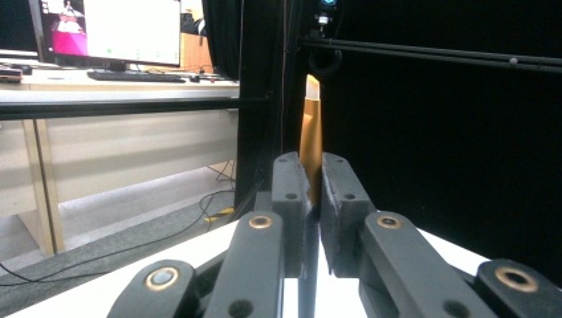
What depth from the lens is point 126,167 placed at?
137.9 centimetres

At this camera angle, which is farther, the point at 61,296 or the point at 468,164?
the point at 468,164

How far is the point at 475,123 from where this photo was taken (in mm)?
1027

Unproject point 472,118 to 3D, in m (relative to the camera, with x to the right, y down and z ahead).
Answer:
(0.689, -0.146, 1.031)

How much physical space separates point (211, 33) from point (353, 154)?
1279 millimetres

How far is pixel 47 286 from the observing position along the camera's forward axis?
43.84 inches

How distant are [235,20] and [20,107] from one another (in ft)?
4.916

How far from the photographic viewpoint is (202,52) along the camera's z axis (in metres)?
3.520

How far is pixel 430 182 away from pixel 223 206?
1.253m

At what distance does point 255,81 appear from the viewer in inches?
52.53

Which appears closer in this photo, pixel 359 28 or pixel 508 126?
pixel 508 126

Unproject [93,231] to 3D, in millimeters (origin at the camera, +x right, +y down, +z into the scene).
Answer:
(-939, 361, 1424)

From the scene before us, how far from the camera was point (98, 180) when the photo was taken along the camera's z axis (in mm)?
1297

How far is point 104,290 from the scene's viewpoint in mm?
330

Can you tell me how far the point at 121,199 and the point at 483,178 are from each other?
178.8cm

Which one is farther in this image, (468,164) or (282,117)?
(282,117)

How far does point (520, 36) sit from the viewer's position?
914 millimetres

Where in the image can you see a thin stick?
(312,133)
